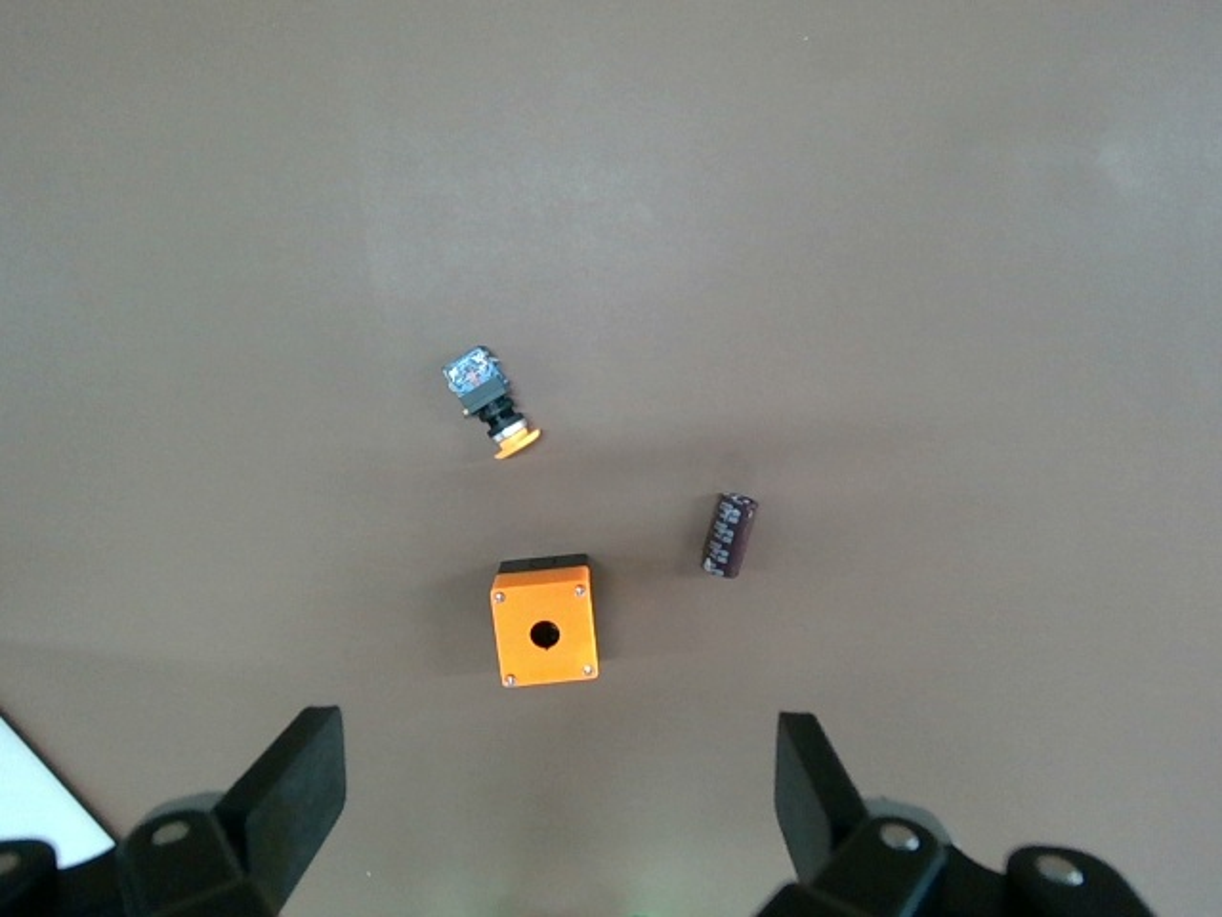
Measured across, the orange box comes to seven centimetres.
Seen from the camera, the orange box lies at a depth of fifty-four centimetres.
